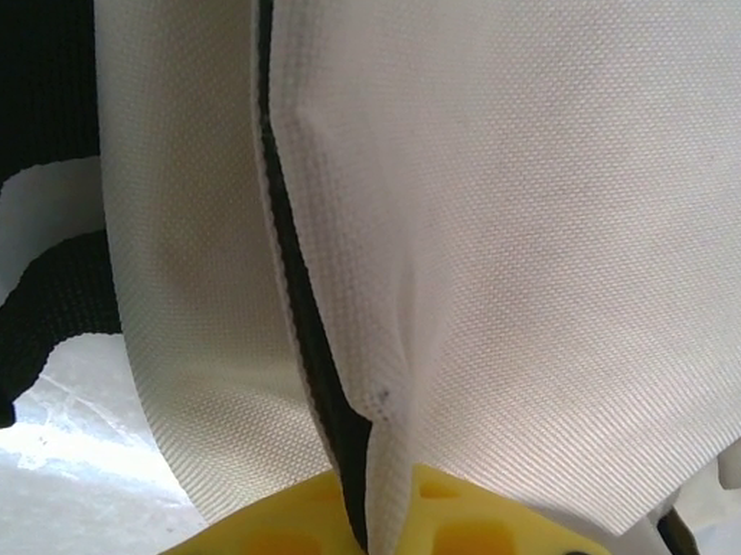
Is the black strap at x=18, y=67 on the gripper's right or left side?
Left, that's it.
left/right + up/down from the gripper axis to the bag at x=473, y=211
Shift 1.8cm right and 3.7cm up.
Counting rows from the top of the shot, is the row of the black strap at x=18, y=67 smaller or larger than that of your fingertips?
The row number is smaller for the black strap at x=18, y=67.
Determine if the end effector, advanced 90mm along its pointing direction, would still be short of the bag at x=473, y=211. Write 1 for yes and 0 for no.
0
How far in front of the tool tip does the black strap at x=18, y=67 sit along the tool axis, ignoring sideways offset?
Around 2.5cm forward.
